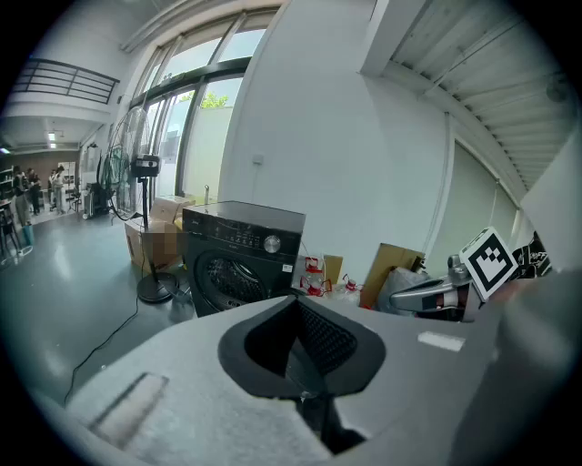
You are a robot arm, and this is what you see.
The surface at column 215, row 200 sits 59.3 inches from the camera.
As far as I can tell, the surface at column 258, row 272 is 22.3 inches from the camera.
The distance between the lens and the surface at column 212, row 267 is 27.6 inches.
The surface at column 234, row 142 appears at a camera distance of 44.2 inches.
The range from the camera to the surface at column 298, row 143 is 42.1 inches.
The surface at column 358, row 206 appears at a camera distance of 44.6 inches.
The distance from the camera to the surface at column 397, row 227 is 44.4 inches.
